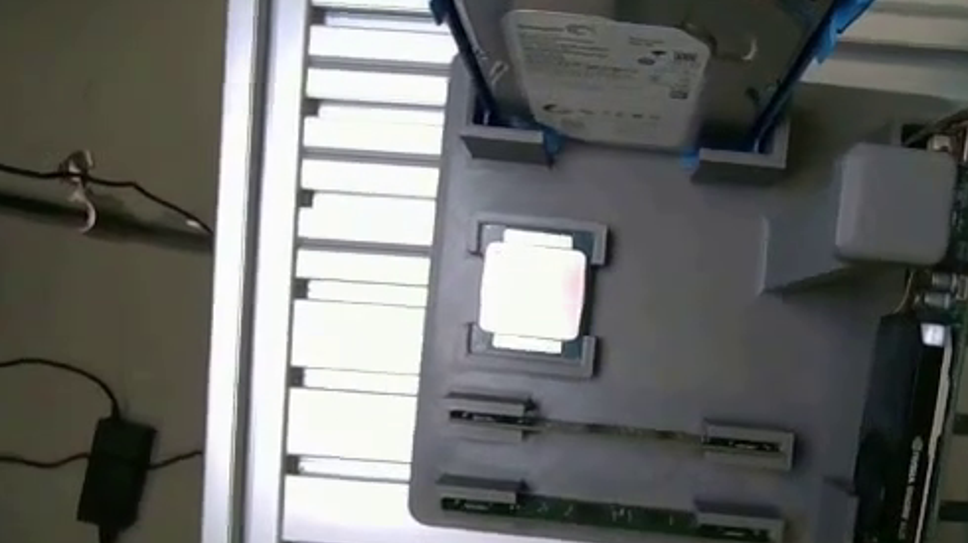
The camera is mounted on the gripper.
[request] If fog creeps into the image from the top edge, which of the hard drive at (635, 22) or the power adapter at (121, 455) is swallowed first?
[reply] the hard drive
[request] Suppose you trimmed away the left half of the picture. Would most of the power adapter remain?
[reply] no
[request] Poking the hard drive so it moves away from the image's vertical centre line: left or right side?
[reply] left
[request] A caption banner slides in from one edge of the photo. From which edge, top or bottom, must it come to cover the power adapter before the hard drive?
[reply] bottom
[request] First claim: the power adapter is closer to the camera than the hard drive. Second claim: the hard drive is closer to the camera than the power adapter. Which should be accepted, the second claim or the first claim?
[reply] the second claim
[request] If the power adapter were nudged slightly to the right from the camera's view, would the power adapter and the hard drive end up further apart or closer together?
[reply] closer together
